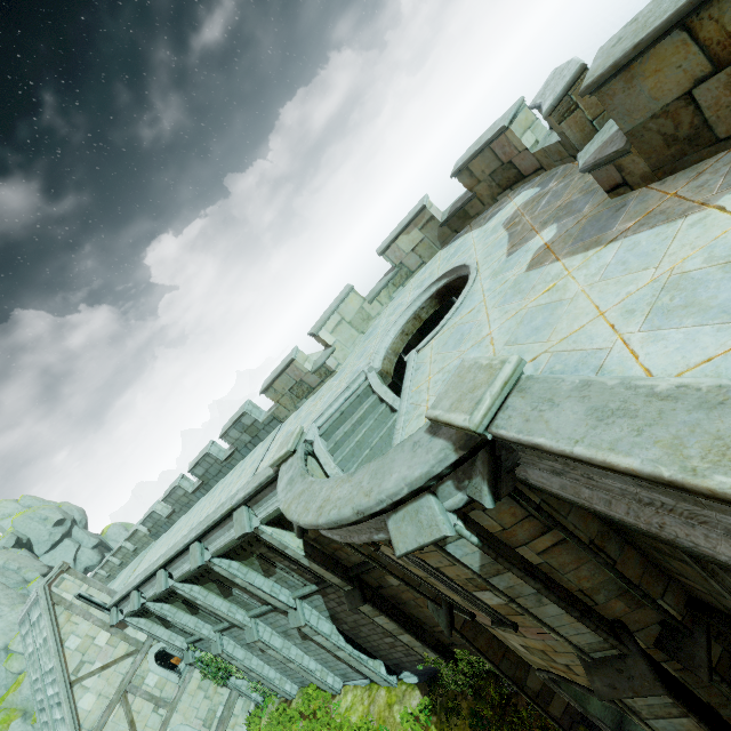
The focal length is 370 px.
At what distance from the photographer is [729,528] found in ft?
7.69

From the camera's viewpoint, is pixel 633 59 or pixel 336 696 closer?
pixel 633 59

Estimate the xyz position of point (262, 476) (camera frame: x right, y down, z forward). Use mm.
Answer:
(-2886, 3109, 10203)

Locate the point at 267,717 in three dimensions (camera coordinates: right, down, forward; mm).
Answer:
(-5001, 18046, 18719)

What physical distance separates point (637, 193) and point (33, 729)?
138ft

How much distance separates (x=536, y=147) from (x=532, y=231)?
3001mm

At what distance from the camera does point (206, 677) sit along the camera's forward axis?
1995cm

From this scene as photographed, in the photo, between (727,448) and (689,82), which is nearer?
(727,448)

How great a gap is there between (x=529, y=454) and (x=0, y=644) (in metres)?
40.8

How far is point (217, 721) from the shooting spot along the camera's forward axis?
64.3 ft

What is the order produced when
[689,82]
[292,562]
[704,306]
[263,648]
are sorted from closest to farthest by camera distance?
[704,306] < [689,82] < [292,562] < [263,648]

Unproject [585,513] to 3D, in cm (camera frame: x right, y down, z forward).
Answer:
(279, 188, 464)

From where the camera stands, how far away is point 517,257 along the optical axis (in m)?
6.37

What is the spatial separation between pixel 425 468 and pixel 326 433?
5846mm

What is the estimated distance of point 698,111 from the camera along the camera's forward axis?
369 centimetres

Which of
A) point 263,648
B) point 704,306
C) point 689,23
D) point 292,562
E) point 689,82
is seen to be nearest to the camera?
point 704,306

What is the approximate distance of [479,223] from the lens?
10.2 m

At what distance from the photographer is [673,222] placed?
373 cm

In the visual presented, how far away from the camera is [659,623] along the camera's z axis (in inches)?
218

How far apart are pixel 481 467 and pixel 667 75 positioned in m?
4.38

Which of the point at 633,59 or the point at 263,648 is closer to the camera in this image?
the point at 633,59

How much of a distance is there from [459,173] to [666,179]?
261 inches

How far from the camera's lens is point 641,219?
4.20 m
